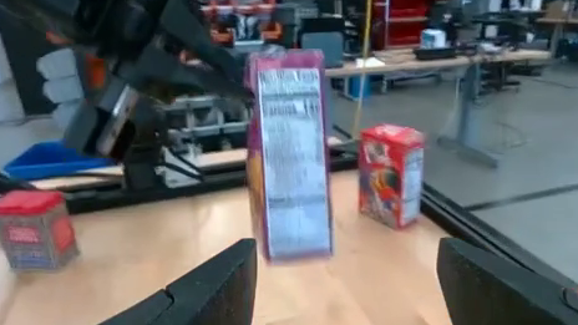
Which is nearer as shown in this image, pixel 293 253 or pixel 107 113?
pixel 293 253

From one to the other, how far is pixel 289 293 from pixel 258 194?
0.200m

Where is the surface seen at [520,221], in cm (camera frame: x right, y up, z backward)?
(125.5, -31.8, -210.6)

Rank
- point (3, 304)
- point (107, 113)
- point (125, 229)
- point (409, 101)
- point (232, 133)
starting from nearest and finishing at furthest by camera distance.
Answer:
point (107, 113) < point (3, 304) < point (125, 229) < point (232, 133) < point (409, 101)

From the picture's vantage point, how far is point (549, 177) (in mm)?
2578

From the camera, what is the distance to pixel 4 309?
405 millimetres

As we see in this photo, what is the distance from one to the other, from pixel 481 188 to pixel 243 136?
1.512 m

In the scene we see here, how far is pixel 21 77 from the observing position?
160.51 inches

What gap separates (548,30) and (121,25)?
251.83 inches

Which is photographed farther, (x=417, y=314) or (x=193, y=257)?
(x=193, y=257)

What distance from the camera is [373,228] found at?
0.515m

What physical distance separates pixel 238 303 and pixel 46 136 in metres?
4.113

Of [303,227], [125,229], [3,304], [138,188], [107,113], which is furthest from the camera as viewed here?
[138,188]

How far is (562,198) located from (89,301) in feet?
8.652

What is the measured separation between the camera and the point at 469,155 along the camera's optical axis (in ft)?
9.829

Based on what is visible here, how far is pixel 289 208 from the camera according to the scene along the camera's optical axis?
0.232 meters

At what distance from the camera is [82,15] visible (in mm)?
238

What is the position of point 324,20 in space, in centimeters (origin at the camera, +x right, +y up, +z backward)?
(19.3, 75.5, -218.6)

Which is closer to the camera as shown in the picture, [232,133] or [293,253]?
[293,253]

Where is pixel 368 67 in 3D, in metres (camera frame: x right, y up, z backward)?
(0.444, 0.525, -2.264)

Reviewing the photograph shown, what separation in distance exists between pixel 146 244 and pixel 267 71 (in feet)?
1.177

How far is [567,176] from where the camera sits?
2581mm

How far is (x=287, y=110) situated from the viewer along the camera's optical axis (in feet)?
0.752
